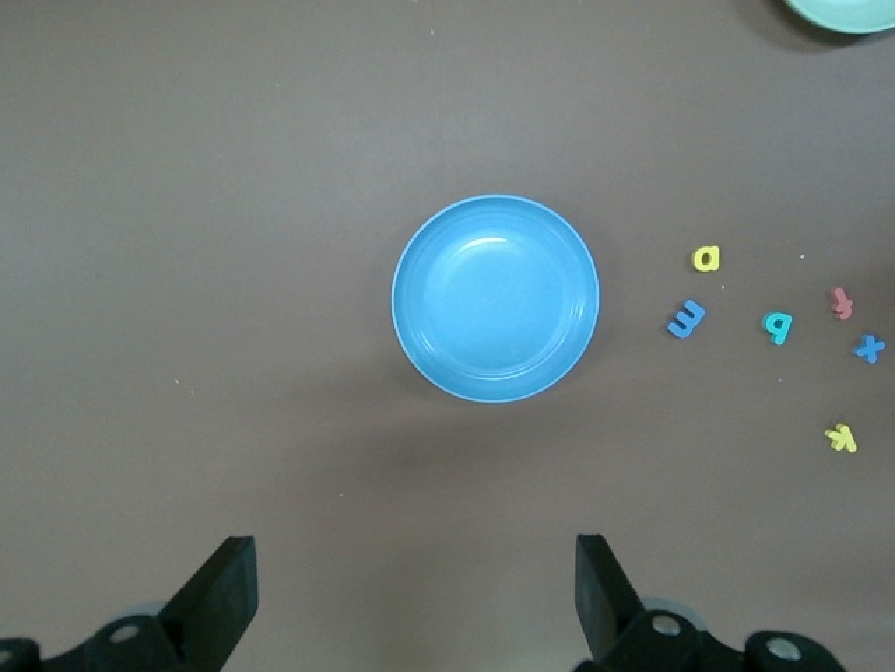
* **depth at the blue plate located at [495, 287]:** 528 millimeters.
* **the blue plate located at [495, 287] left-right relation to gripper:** Right.
